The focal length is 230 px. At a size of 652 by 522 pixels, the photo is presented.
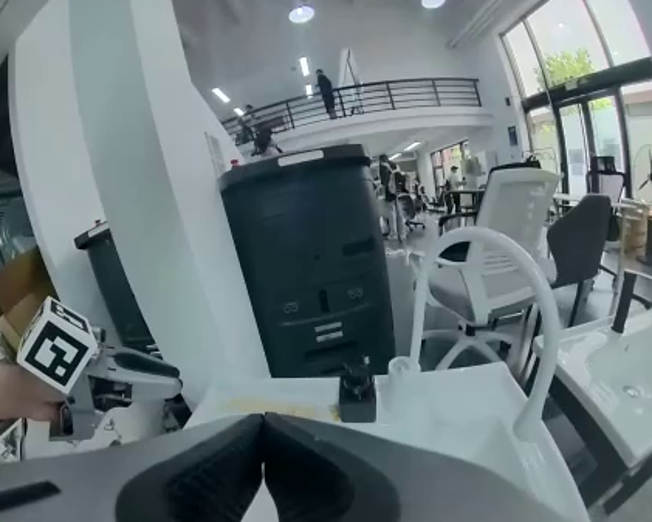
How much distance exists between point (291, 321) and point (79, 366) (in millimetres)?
678

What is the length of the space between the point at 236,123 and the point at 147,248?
5582mm

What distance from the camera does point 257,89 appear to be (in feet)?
15.06

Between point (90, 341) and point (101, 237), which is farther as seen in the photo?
point (101, 237)

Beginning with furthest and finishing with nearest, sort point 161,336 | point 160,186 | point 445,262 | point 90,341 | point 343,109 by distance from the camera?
point 343,109 > point 445,262 > point 161,336 > point 160,186 > point 90,341

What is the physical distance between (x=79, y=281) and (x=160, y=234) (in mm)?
945

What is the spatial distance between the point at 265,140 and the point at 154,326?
5053mm

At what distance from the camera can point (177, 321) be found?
1.511 feet

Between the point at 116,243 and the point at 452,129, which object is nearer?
the point at 116,243

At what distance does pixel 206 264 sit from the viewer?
48.0 cm

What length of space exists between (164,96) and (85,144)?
0.22 meters

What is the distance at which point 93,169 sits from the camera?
0.36 metres

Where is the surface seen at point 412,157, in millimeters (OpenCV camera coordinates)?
(2123, -2487, 5616)

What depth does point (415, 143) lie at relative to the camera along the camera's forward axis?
553.4cm

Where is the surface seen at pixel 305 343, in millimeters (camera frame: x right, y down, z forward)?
(-66, 296, 814)

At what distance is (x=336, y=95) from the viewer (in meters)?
5.03

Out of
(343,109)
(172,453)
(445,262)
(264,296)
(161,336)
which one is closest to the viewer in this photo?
(172,453)

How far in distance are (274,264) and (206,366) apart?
1.235ft

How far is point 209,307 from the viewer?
459mm

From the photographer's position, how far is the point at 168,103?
40.5 centimetres

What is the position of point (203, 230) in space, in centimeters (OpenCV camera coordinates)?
(-27.7, -8.0, 49.4)

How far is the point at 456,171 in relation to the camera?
542.2 centimetres

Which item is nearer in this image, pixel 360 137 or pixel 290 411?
pixel 290 411
